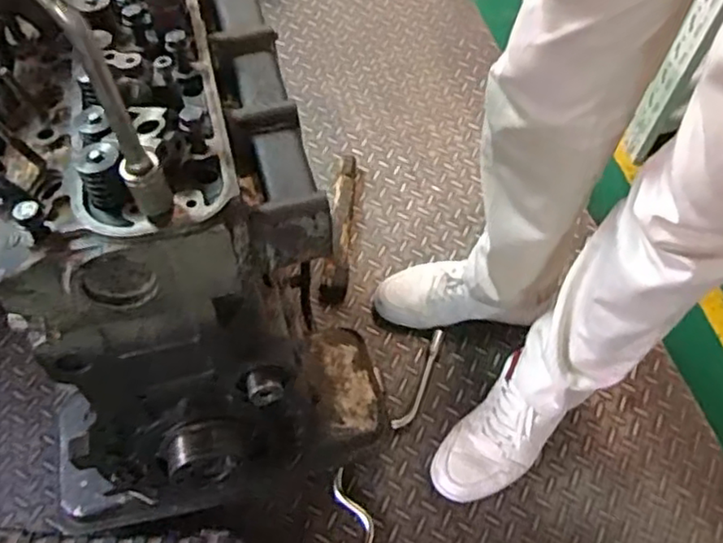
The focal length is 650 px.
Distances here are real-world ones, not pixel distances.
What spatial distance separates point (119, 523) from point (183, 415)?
0.273m

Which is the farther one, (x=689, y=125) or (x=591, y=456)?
(x=591, y=456)

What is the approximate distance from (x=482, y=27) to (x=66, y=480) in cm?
118.3

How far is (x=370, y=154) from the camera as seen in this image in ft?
4.036

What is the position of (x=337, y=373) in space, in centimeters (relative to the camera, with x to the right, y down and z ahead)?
(-3.4, 14.5, 92.1)

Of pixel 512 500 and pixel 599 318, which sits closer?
pixel 599 318

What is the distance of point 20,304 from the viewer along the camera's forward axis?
47.2cm

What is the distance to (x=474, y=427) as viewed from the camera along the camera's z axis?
90.3cm

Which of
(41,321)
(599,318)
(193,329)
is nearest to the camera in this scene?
(41,321)

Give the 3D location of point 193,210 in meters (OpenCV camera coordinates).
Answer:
(-0.120, -0.044, 0.462)

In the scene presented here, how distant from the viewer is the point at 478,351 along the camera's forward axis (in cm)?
102.2

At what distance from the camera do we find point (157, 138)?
1.527 feet

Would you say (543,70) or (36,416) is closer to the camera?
(543,70)

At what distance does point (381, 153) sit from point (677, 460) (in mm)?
715

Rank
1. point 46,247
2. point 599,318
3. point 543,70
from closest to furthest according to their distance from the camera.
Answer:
point 46,247, point 543,70, point 599,318

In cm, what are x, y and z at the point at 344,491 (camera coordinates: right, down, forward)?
(-2.3, 31.0, 91.3)

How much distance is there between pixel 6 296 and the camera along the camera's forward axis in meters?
0.463

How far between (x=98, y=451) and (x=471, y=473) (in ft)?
1.571

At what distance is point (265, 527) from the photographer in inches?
35.10

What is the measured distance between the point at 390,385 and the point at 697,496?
1.497ft

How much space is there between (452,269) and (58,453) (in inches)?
25.10

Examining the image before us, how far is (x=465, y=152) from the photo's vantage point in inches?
48.64

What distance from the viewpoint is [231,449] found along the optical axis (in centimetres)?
69.1
